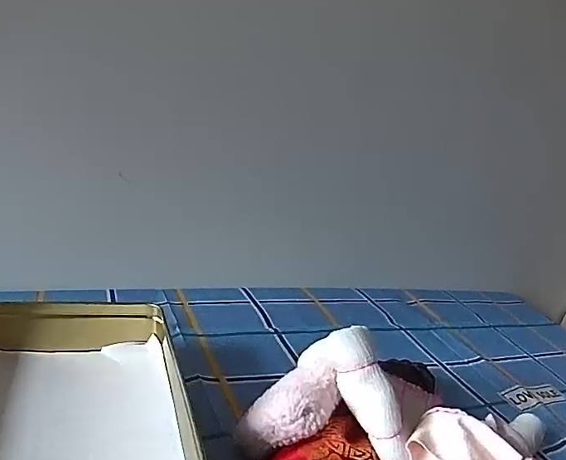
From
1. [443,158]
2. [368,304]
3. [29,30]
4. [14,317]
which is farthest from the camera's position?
[443,158]

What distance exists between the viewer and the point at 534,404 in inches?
16.48

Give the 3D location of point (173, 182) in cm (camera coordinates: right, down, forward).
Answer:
(-12.1, -5.5, 56.7)

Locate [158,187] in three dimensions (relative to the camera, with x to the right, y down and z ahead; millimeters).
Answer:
(-137, -49, 561)

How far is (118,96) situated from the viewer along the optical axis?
20.42 inches

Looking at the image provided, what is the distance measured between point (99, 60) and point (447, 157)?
47.5cm

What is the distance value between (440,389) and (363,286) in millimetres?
289

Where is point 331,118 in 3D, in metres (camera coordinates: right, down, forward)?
(0.063, -0.138, 0.622)

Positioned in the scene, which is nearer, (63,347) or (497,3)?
(63,347)

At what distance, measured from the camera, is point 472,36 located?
667mm

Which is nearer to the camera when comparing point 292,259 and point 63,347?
point 63,347

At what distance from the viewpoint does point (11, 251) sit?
0.507m

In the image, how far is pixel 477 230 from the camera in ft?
2.503

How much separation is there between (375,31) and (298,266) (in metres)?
0.324

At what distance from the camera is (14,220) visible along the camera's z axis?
501mm

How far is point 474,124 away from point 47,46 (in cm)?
57.0

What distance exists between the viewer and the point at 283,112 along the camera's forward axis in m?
0.598

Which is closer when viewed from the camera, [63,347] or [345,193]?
[63,347]

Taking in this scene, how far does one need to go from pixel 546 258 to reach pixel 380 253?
38.0 cm

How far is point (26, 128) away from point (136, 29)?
160mm

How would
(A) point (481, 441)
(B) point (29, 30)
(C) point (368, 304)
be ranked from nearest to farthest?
1. (A) point (481, 441)
2. (B) point (29, 30)
3. (C) point (368, 304)

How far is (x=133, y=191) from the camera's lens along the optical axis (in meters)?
0.551

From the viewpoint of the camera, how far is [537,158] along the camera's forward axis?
30.49 inches
